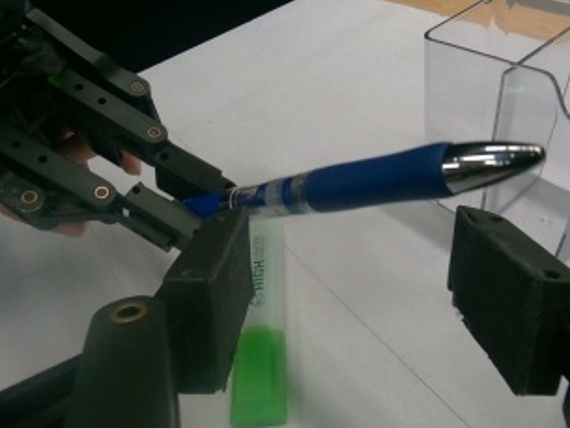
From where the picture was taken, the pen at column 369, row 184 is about 8.9 centimeters away.
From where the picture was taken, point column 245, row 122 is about 35.2 centimeters away.
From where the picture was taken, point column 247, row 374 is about 18.0 centimeters away.
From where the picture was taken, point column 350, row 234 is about 23.9 centimeters away.
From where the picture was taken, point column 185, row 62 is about 46.3 centimeters away.
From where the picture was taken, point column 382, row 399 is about 17.2 centimeters away.
